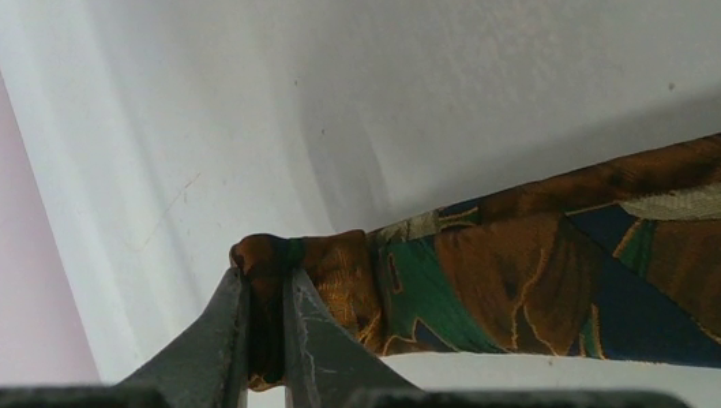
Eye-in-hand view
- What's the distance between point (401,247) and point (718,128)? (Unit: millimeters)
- 77 millimeters
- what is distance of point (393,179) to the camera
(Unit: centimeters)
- 17.2 centimeters
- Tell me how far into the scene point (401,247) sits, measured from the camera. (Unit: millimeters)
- 162 millimeters
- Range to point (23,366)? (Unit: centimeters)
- 56.5 centimeters
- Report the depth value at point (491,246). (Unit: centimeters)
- 13.6 centimeters
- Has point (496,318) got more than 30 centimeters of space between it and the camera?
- No
